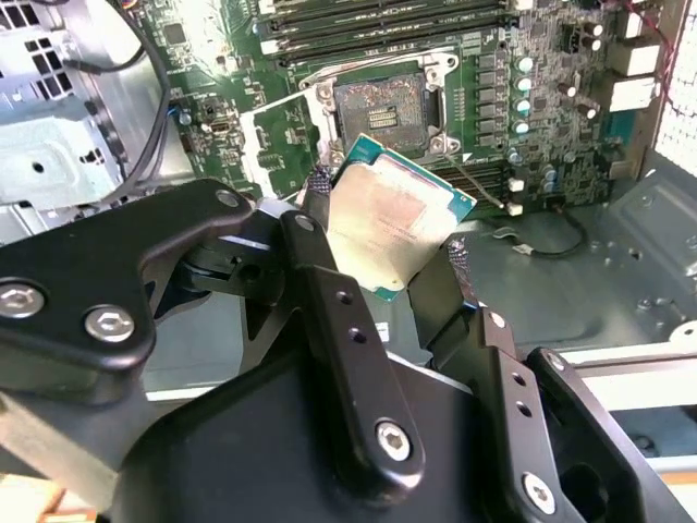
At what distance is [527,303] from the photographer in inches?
10.31

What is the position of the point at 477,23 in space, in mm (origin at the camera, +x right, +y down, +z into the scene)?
(79, -142, 257)

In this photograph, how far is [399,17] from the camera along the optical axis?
25.7 cm

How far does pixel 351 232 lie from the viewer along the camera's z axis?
5.77 inches

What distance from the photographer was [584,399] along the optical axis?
0.328ft

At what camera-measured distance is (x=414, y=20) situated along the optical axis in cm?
25.8

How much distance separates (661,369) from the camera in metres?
0.213

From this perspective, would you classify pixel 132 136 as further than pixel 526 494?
Yes

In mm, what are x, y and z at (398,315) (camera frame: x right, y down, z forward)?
(32, 35, 268)

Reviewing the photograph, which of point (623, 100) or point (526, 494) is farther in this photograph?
point (623, 100)

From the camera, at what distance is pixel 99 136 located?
0.231 metres

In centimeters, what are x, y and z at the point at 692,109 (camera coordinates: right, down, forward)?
(18.5, -8.0, 22.8)

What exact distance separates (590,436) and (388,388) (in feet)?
0.176

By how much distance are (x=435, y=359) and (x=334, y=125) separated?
0.681 ft

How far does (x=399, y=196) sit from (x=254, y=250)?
0.055 metres

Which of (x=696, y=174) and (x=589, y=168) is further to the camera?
(x=589, y=168)

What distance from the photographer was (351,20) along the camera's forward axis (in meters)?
0.258

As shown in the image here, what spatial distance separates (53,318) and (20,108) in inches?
9.97

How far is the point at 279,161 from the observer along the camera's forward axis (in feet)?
1.031

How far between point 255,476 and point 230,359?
20.7 cm

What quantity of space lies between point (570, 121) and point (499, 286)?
124mm

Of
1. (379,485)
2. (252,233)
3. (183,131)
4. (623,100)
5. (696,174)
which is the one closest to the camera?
(379,485)

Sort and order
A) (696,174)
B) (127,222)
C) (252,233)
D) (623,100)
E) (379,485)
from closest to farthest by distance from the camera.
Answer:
(379,485) < (127,222) < (252,233) < (696,174) < (623,100)
